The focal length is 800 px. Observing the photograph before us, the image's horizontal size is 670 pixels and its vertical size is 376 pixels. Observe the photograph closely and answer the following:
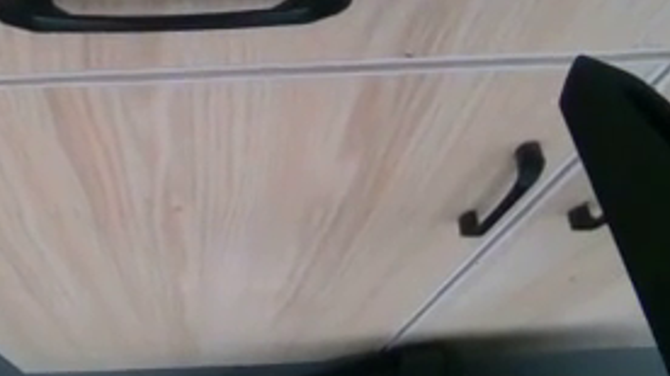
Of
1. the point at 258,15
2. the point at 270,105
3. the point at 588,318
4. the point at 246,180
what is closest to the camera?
the point at 258,15

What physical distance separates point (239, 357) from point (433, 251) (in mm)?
404

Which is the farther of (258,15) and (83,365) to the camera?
(83,365)

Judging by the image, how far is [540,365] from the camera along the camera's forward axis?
1.07 meters

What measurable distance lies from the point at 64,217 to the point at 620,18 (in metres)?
0.31

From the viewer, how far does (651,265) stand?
0.371 feet

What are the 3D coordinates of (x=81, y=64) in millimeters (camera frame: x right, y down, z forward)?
(-99, -49, 305)

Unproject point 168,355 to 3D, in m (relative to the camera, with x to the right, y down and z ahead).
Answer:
(-0.180, 0.180, 0.878)

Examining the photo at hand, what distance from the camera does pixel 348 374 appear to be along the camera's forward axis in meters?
0.99

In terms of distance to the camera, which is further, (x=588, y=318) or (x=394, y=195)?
(x=588, y=318)

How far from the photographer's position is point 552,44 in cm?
33.7

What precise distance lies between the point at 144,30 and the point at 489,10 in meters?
0.13

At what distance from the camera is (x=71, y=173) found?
40.1 cm

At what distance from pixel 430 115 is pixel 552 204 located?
169 mm

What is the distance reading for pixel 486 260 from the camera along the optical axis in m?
0.64

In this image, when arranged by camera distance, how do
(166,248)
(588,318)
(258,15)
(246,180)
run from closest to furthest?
(258,15) → (246,180) → (166,248) → (588,318)

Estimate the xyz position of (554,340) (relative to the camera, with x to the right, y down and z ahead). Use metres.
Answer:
(0.244, 0.170, 0.995)

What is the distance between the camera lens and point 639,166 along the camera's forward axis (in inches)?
4.52

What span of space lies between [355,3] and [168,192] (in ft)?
0.63

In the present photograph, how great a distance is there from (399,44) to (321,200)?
0.17m

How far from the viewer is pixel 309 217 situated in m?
0.50

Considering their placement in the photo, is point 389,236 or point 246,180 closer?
point 246,180

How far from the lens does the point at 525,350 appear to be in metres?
1.04
